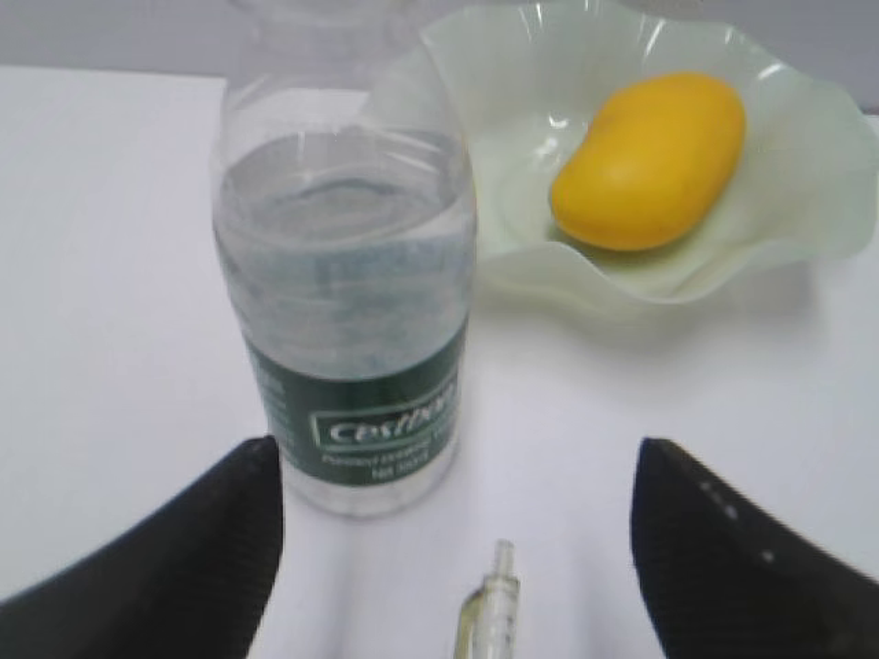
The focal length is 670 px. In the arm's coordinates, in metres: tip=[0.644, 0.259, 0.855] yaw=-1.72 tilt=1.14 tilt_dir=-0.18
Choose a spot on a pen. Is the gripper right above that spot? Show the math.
Pen: pixel (484, 619)
Going straight down, the gripper lands at: (423, 648)
Offset right in the picture: about 0.016 m
Offset up in the picture: about 0.006 m
Picture right, in the arm's axes = (cos(yaw), sin(yaw)) = (cos(-1.72), sin(-1.72)) = (-0.149, -0.989)
Picture up, in the arm's axes = (-sin(yaw), cos(yaw)) = (0.989, -0.149)
Move = offset right * picture right + offset up * picture up = 0.016 * (-0.149, -0.989) + 0.006 * (0.989, -0.149) = (0.004, -0.017) m
Target = tip + move = (0.644, 0.259) + (0.004, -0.017) = (0.648, 0.242) m
Distance to move = sqrt(0.004^2 + (-0.017)^2) = 0.017 m
Lined up (within 0.02 m)? 0.017 < 0.02, so yes
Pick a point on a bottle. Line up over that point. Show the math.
Bottle: pixel (342, 302)
Going straight down, the gripper lands at: (423, 648)
Offset right in the picture: about -0.023 m
Offset up in the picture: about 0.034 m
Picture right, in the arm's axes = (cos(yaw), sin(yaw)) = (cos(-1.72), sin(-1.72)) = (-0.149, -0.989)
Picture up, in the arm's axes = (-sin(yaw), cos(yaw)) = (0.989, -0.149)
Move = offset right * picture right + offset up * picture up = -0.023 * (-0.149, -0.989) + 0.034 * (0.989, -0.149) = (0.037, 0.018) m
Target = tip + move = (0.644, 0.259) + (0.037, 0.018) = (0.681, 0.277) m
Distance to move = sqrt(0.037^2 + 0.018^2) = 0.041 m
Already lined up (within 0.02 m)? 0.041 >= 0.02, so no
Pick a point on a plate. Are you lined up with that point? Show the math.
Plate: pixel (812, 191)
Going straight down, the gripper lands at: (423, 648)
Offset right in the picture: about 0.150 m
Offset up in the picture: about 0.165 m
Picture right, in the arm's axes = (cos(yaw), sin(yaw)) = (cos(-1.72), sin(-1.72)) = (-0.149, -0.989)
Picture up, in the arm's axes = (-sin(yaw), cos(yaw)) = (0.989, -0.149)
Move = offset right * picture right + offset up * picture up = 0.150 * (-0.149, -0.989) + 0.165 * (0.989, -0.149) = (0.141, -0.173) m
Target = tip + move = (0.644, 0.259) + (0.141, -0.173) = (0.785, 0.086) m
Distance to move = sqrt(0.141^2 + (-0.173)^2) = 0.223 m
Lined up (within 0.02 m)? 0.223 >= 0.02, so no
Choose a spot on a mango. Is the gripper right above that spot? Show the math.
Mango: pixel (647, 162)
Going straight down, the gripper lands at: (423, 648)
Offset right in the picture: about 0.081 m
Offset up in the picture: about 0.164 m
Picture right, in the arm's axes = (cos(yaw), sin(yaw)) = (cos(-1.72), sin(-1.72)) = (-0.149, -0.989)
Picture up, in the arm's axes = (-sin(yaw), cos(yaw)) = (0.989, -0.149)
Move = offset right * picture right + offset up * picture up = 0.081 * (-0.149, -0.989) + 0.164 * (0.989, -0.149) = (0.150, -0.105) m
Target = tip + move = (0.644, 0.259) + (0.150, -0.105) = (0.794, 0.154) m
Distance to move = sqrt(0.150^2 + (-0.105)^2) = 0.183 m
Lined up (within 0.02 m)? 0.183 >= 0.02, so no
